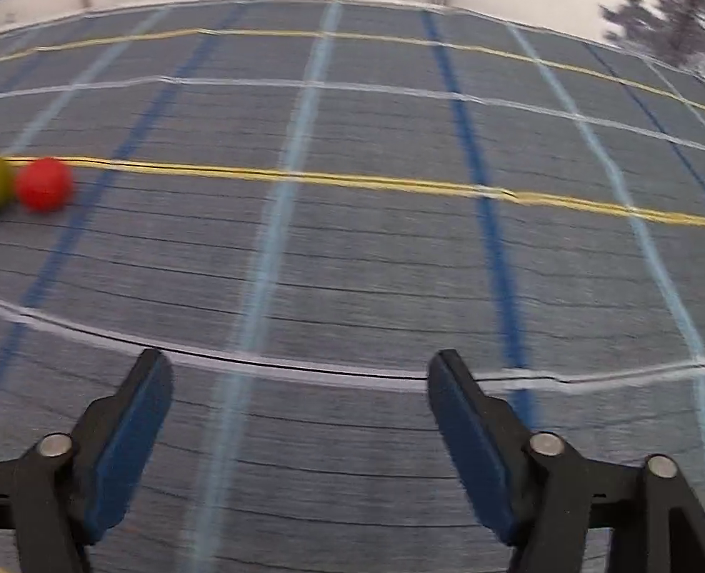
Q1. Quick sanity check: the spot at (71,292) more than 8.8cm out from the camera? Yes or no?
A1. Yes

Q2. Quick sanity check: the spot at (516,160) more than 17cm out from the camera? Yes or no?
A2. Yes

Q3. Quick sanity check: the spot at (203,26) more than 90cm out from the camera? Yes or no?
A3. No

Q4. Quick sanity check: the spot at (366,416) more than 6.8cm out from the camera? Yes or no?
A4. Yes

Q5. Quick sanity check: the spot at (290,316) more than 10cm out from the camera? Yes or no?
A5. Yes

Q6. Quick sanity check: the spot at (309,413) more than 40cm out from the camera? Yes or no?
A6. No

